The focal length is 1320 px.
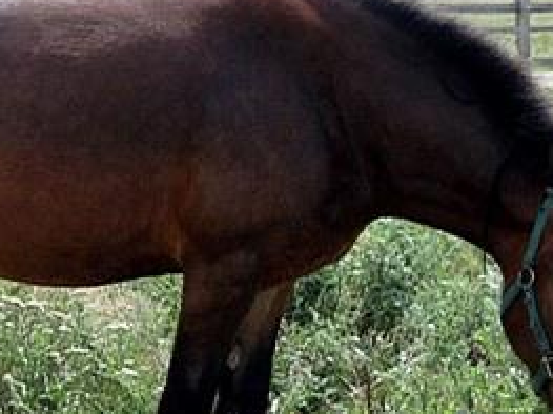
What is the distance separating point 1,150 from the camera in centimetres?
375

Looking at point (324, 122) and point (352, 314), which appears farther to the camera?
point (352, 314)

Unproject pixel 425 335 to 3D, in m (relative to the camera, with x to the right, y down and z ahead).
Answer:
(0.60, 0.52, 5.38)

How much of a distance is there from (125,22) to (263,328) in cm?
105

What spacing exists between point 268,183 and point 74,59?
68 cm

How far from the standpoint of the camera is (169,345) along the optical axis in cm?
547

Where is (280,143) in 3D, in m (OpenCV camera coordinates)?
(0.01, -0.18, 3.71)

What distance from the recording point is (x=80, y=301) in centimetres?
565

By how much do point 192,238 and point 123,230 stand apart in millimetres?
219

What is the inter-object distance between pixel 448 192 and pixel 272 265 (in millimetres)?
569

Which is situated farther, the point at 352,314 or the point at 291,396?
the point at 352,314

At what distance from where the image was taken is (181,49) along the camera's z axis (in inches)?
149

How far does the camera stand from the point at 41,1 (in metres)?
3.95

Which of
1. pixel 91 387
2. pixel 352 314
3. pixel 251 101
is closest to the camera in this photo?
pixel 251 101

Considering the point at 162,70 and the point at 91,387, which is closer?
the point at 162,70

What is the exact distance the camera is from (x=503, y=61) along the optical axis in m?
3.89

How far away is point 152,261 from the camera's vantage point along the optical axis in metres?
3.94

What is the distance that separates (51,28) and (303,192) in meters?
0.89

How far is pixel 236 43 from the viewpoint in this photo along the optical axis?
382 centimetres

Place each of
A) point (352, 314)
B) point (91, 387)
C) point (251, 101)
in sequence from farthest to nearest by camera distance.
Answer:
1. point (352, 314)
2. point (91, 387)
3. point (251, 101)

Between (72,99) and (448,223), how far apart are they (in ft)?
3.87

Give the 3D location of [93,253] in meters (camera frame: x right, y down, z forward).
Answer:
(-0.54, 0.14, 3.88)

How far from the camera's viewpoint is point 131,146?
373 centimetres
